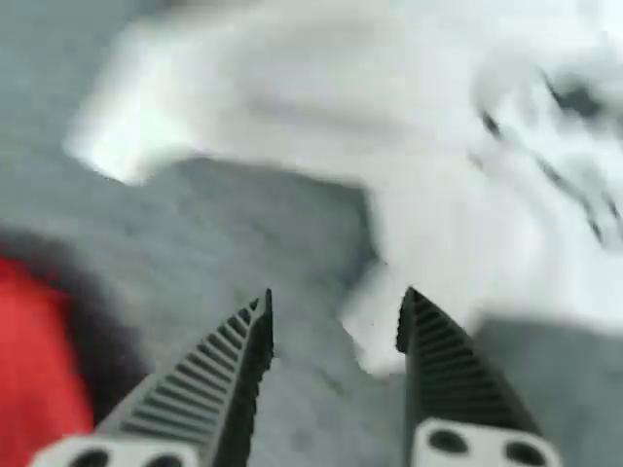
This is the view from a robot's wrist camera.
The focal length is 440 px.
Question: Estimate the distance between the camera and the white shirt at (389, 126).
Answer: About 15.4 centimetres.

Question: Which is farther away in this picture, the point at (534, 321) or the point at (396, 87)?
Answer: The point at (534, 321).

Question: Identify whichever of the point at (588, 422) and the point at (249, 237) lies farther from the camera.
Answer: The point at (588, 422).

Question: Next: depth of the point at (604, 315) minus depth of the point at (471, 33).
Answer: About 2.9 centimetres.

Question: What's the distance to the point at (293, 144) from the camera position?
Answer: About 15.6 centimetres.

Question: how far is the point at (471, 33) from the white shirt at (389, 126) in real life
Answer: About 3.8 centimetres.

